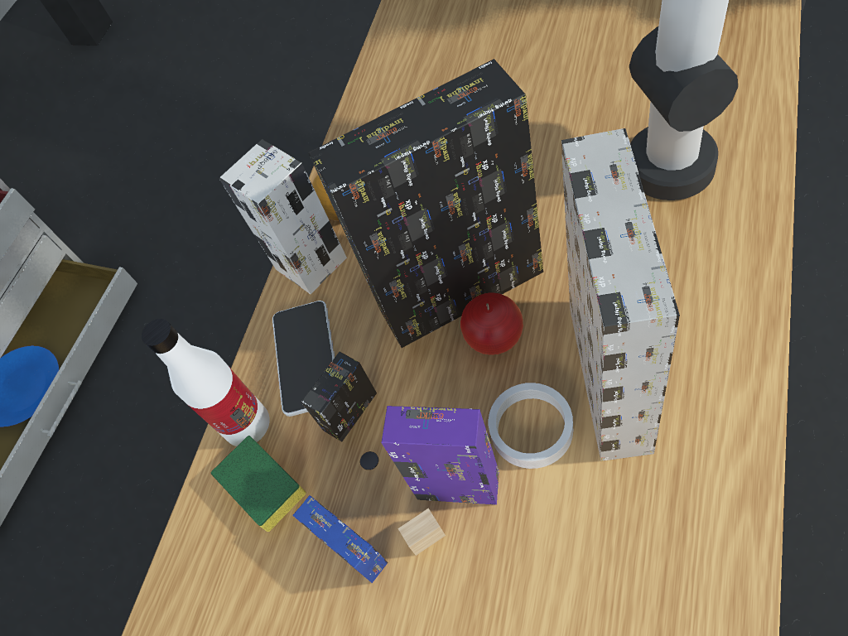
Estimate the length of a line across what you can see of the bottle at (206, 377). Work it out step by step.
True size ≈ 5.8 cm
Edge pixels: (185, 402), (223, 360)
Size in pixels = sqrt((223 - 185)^2 + (402 - 360)^2) = 57 px
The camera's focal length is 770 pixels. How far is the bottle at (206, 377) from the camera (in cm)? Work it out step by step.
Depth = focal length * true size / size in pixels = 770 * 5.8 / 57 = 78.4 cm
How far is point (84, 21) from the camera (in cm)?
273.6
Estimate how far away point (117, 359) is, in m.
2.07
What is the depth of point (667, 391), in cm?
86.3
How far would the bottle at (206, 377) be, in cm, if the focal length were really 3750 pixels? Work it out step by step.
Depth = focal length * true size / size in pixels = 3750 * 5.8 / 57 = 381.6 cm
